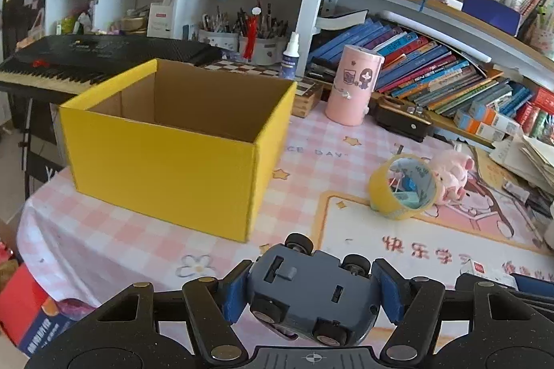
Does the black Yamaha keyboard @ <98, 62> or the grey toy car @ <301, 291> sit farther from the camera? black Yamaha keyboard
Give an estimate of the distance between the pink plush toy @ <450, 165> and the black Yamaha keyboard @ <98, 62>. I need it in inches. 34.3
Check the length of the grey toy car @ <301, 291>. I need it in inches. 2.3
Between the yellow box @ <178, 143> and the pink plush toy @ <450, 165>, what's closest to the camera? yellow box
